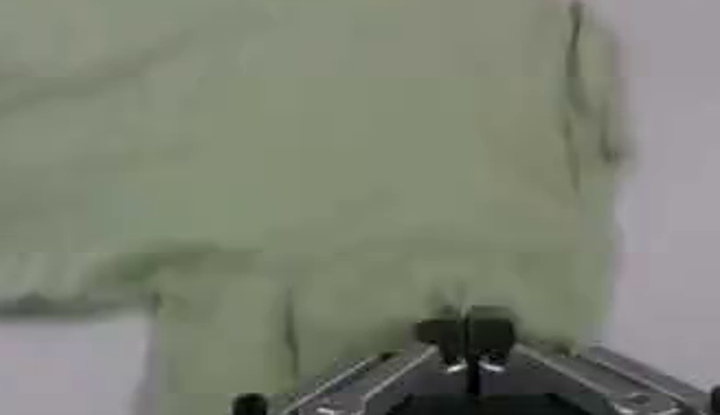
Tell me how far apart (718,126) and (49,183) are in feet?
1.354

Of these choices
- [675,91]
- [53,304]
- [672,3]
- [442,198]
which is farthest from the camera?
[672,3]

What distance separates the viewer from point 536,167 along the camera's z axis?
41.8 centimetres

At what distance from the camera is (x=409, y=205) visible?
387mm

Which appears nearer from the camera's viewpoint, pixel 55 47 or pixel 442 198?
pixel 442 198

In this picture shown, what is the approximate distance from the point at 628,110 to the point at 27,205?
37.1cm

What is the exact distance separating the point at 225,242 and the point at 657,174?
24.6 centimetres

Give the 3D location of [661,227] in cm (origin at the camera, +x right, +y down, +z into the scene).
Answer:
(15.9, 1.1, 36.8)

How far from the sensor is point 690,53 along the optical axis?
0.558 metres

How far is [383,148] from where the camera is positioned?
44.1 centimetres

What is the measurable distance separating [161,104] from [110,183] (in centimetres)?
9.5

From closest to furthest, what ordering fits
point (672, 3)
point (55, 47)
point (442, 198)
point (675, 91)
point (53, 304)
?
point (53, 304), point (442, 198), point (675, 91), point (55, 47), point (672, 3)

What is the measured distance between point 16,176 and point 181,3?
0.272 meters

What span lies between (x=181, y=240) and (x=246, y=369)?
99 millimetres

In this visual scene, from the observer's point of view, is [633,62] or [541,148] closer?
[541,148]

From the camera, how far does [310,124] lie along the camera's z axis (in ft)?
1.537

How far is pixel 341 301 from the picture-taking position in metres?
0.324

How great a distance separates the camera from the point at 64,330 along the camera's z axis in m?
0.328

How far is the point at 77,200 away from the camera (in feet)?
1.350

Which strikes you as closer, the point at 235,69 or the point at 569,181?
the point at 569,181

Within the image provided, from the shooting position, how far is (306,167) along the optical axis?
426 millimetres

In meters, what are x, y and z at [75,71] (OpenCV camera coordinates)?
(-0.201, -0.098, 0.543)

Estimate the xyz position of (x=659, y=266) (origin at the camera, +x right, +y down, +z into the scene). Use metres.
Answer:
(0.146, 0.029, 0.340)
